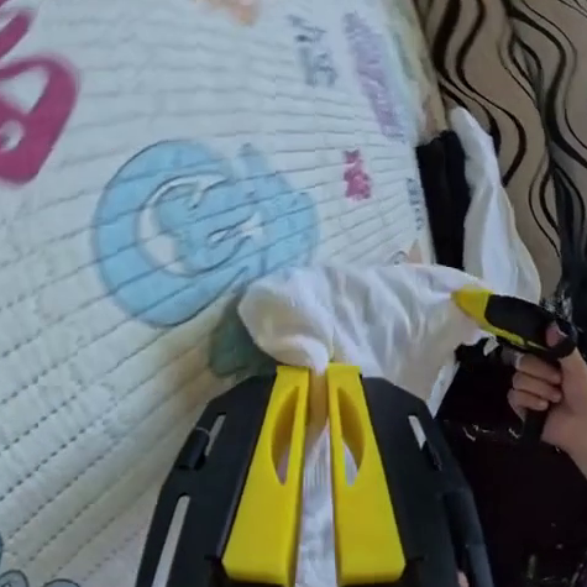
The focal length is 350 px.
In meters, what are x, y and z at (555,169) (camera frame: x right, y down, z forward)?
(0.548, -0.293, 0.600)

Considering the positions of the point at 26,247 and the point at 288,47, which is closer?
the point at 26,247

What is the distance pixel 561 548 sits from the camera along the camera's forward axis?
0.472 metres

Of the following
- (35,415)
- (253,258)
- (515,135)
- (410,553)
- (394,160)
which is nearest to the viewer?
(410,553)

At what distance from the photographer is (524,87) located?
0.566 m

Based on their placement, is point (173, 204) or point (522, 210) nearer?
point (173, 204)

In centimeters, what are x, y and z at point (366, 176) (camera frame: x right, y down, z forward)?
(6.2, -10.4, 29.5)

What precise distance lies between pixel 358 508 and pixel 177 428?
9.6cm

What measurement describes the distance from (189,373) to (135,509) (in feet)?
0.203

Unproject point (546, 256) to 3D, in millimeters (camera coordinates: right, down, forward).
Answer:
(545, -103, 635)

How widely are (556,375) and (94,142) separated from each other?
0.341 meters

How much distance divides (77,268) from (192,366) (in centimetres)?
6.3

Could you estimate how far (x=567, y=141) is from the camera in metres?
0.555

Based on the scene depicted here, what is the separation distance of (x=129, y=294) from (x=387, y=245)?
24.6cm

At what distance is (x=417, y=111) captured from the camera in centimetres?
46.6

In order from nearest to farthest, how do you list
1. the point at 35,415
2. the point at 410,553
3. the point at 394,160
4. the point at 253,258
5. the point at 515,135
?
the point at 410,553 → the point at 35,415 → the point at 253,258 → the point at 394,160 → the point at 515,135

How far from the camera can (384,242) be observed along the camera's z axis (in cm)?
31.5

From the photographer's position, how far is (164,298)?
0.139 m

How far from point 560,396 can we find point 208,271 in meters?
0.295

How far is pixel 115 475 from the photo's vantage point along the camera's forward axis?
0.110 m

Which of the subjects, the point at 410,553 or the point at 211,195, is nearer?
the point at 410,553

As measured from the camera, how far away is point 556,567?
1.538 feet

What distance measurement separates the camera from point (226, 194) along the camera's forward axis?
171mm
